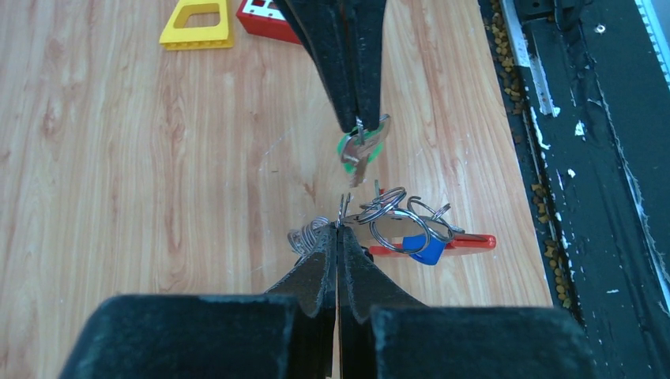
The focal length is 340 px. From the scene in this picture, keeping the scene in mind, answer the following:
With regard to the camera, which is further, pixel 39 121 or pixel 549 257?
pixel 39 121

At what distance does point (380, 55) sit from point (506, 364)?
0.088 metres

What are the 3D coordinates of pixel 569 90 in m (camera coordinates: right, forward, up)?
(0.220, 0.327, 0.099)

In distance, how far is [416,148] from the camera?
13.50 inches

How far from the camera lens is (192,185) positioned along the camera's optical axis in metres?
0.383

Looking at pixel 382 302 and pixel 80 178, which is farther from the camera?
pixel 80 178

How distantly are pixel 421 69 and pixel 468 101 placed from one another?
0.202 feet

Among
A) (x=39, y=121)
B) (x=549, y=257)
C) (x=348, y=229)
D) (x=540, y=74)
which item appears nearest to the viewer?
(x=348, y=229)

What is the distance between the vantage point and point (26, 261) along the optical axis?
401mm

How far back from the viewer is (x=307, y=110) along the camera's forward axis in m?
0.378

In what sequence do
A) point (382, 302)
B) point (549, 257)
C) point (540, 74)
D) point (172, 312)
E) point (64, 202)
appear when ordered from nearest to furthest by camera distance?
point (172, 312), point (382, 302), point (549, 257), point (540, 74), point (64, 202)

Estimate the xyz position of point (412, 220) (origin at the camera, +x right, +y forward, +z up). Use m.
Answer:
(0.031, 0.148, -0.012)

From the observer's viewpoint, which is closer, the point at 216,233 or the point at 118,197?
the point at 216,233

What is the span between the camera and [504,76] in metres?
0.360

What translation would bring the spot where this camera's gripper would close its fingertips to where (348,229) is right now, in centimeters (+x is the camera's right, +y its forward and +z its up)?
(0.4, -1.1, 0.3)

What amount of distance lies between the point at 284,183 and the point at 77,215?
0.260 meters

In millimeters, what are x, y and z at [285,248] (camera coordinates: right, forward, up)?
(-56, 345, -56)

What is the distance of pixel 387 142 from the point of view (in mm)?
350

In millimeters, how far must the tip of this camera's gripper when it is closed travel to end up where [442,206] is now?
194

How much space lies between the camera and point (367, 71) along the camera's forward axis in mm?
101

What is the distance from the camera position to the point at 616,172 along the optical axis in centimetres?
30.0

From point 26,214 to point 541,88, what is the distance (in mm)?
607

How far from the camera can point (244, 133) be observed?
386 millimetres

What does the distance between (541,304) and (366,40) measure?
0.948ft

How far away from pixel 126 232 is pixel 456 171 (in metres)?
0.364

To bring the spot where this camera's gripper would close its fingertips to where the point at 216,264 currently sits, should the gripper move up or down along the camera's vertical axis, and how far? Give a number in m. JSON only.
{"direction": "down", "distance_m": 0.057}

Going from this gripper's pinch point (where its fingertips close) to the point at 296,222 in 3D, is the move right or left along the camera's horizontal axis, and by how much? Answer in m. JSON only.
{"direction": "left", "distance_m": 0.044}
